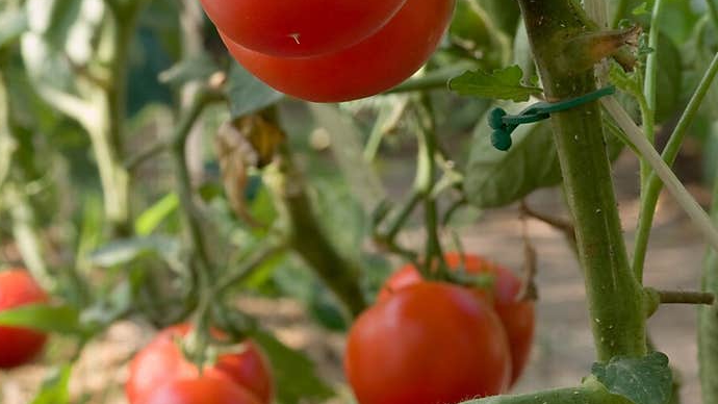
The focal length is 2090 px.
the tomato leaf located at (637, 378) len (cm): 2
length (the green plant tie) (cm): 4
